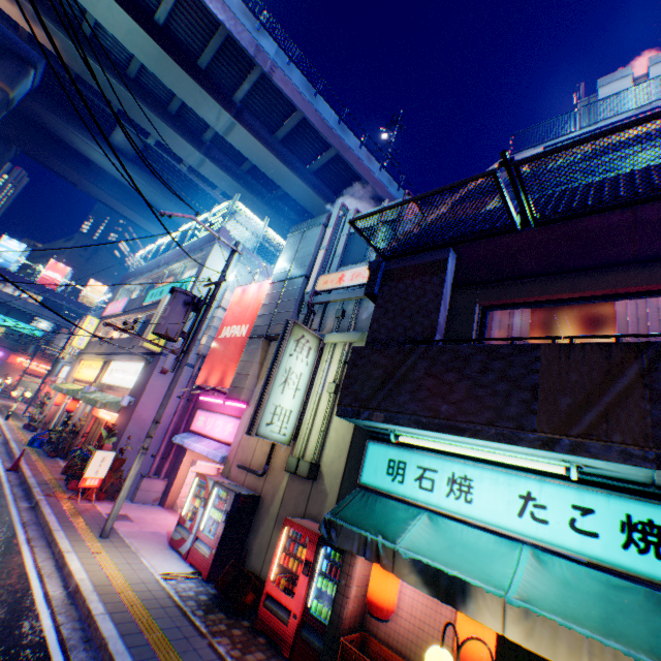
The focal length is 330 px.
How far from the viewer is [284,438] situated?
9211mm

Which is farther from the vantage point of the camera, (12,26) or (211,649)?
(12,26)

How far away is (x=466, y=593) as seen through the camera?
3.58 metres

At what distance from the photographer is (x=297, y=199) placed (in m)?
28.7

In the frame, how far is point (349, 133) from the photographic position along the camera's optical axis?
25.9 metres

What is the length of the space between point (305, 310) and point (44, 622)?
31.0 ft

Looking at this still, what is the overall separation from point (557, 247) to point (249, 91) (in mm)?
25003

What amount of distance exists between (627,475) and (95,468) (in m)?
14.2

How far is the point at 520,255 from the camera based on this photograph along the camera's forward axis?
5.34 meters

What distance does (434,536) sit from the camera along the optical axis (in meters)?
4.43

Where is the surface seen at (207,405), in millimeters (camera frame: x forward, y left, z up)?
(14719, 5497, -3335)

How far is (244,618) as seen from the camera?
709 cm

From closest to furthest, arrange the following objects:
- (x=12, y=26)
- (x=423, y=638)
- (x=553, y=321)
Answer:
(x=423, y=638), (x=553, y=321), (x=12, y=26)

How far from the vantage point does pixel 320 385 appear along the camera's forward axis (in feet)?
32.5

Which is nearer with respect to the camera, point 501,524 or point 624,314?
point 501,524

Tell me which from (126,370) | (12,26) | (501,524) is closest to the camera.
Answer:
(501,524)

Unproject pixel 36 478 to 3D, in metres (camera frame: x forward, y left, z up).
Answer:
(12.26, 10.90, -5.50)

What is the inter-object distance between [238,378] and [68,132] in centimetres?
3418

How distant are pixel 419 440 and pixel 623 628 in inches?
99.2

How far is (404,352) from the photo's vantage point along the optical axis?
5090 millimetres

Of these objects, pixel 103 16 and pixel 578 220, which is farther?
pixel 103 16

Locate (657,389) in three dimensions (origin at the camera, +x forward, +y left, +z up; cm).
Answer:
(310, -307, -56)

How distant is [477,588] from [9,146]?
5183cm
